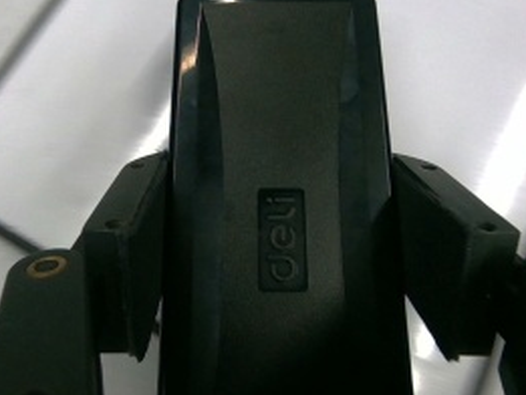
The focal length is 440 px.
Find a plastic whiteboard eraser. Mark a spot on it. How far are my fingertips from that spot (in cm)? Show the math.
Where the fingertips would meet: at (277, 188), depth ≈ 11.4 cm
Plastic whiteboard eraser: at (277, 220), depth ≈ 8.0 cm
Forward = object depth − fingertip depth = 8.0 − 11.4 = -3.4 cm
Right of the fingertips ≈ -0.3 cm
Down from the fingertips ≈ 0.4 cm
Straight-line distance = √(forward² + right² + down²) = √((-3.4)² + (-0.3)² + 0.4²) = 3.4 cm
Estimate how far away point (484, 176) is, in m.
0.12
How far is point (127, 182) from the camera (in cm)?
8.3
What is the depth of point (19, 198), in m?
0.13
